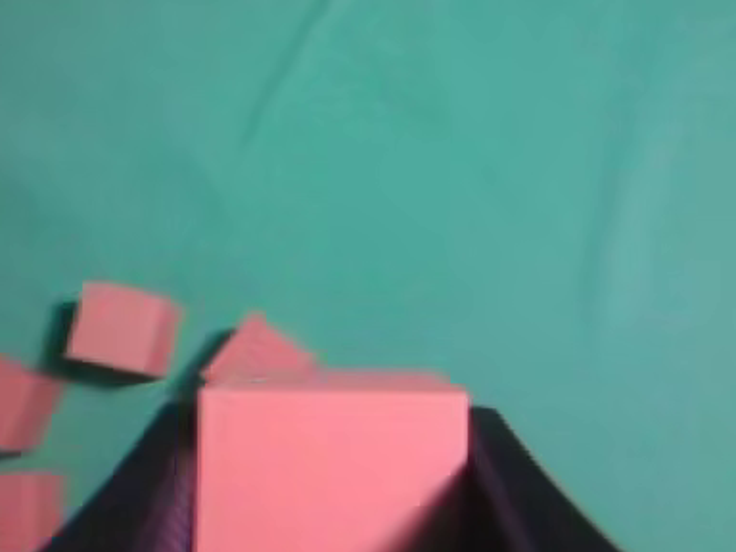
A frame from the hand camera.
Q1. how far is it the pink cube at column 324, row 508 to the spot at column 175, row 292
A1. Looks like 293 mm.

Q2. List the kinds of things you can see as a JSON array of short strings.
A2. ["pink blocks", "gripper jaws", "teal surface"]

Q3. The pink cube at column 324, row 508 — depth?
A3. I'd say 107 mm.

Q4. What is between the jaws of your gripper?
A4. A pink block

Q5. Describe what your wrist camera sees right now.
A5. A large pink block sits between dark gripper jaws at the bottom of the view. Several smaller pink blocks lie on a smooth teal surface to the left and just behind it. The right side and top of the surface are empty apart from a few faint creases.

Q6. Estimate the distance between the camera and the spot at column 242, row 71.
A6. I'd estimate 412 mm.

